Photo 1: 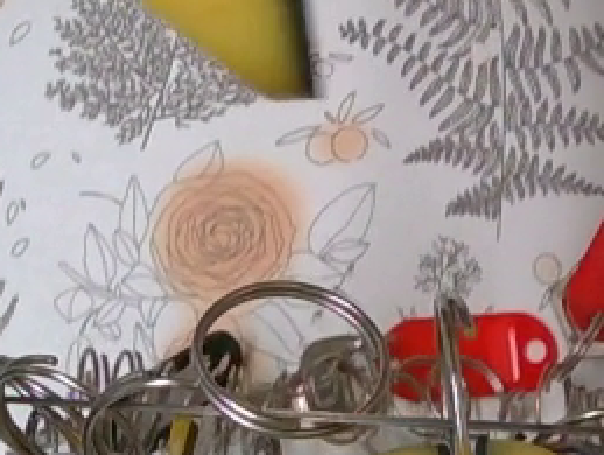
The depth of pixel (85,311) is 256 mm.
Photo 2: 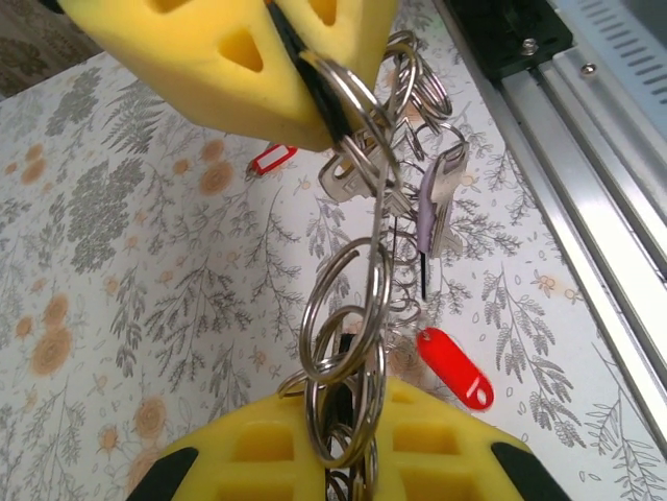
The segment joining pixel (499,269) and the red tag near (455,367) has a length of 96 mm.
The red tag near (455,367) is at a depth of 199 mm.
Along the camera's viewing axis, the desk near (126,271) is 384 mm out.
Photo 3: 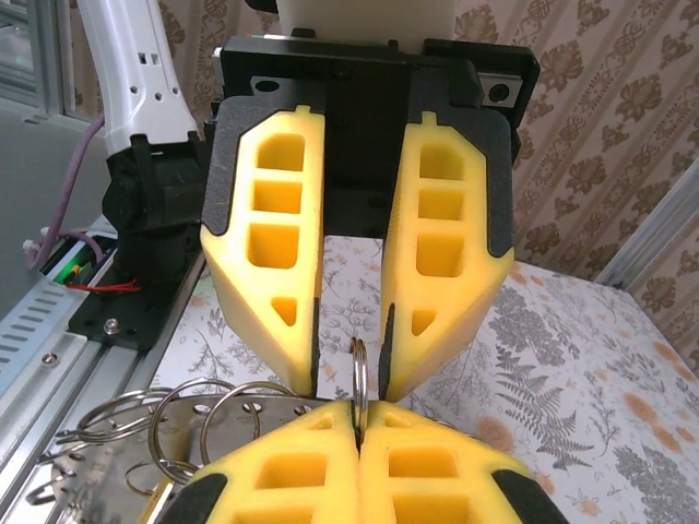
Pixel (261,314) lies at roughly 88 mm from the camera.
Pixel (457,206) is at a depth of 102 mm.
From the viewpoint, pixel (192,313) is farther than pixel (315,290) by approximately 327 mm.
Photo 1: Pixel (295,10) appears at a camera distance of 57 mm.
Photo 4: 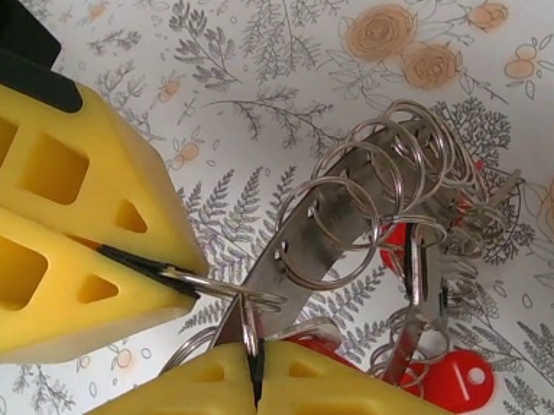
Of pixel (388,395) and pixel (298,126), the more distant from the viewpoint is pixel (298,126).
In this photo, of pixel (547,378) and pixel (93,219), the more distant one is pixel (547,378).
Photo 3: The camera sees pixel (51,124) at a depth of 605 mm.
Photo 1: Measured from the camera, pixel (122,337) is 254 mm away.
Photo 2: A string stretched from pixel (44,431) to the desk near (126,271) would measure 146 mm.
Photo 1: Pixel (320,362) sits 240 mm from the camera.
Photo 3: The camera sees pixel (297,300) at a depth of 89 mm.
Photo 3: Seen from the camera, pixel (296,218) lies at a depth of 96 mm.
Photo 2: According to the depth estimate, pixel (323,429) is 70 mm from the camera.
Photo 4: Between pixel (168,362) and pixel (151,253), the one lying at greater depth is pixel (168,362).
